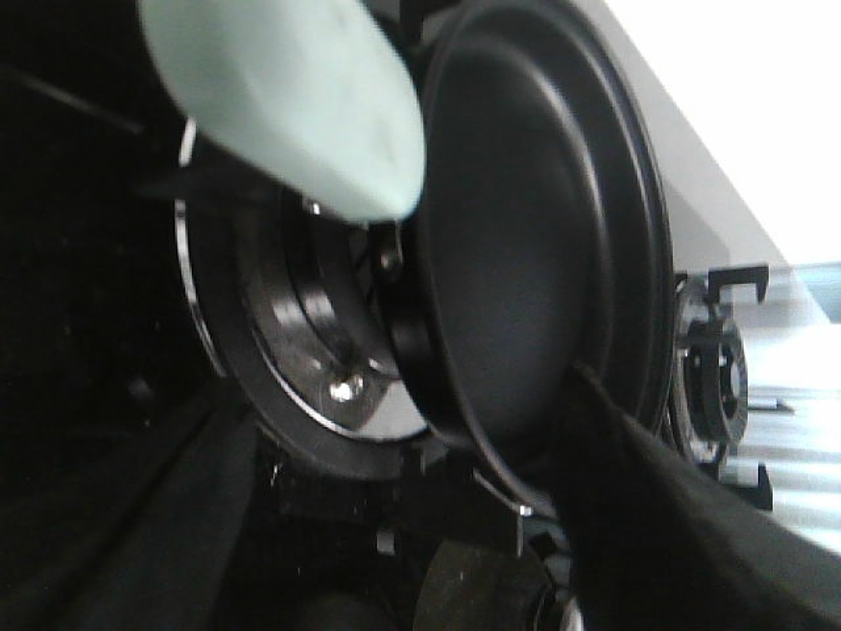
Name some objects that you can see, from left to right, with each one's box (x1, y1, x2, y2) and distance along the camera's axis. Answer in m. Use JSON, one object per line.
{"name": "black gas stove", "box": [0, 0, 767, 631], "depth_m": 0.213}
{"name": "light green spatula", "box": [139, 0, 426, 223], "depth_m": 0.087}
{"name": "black frying pan", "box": [380, 0, 673, 514], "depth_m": 0.245}

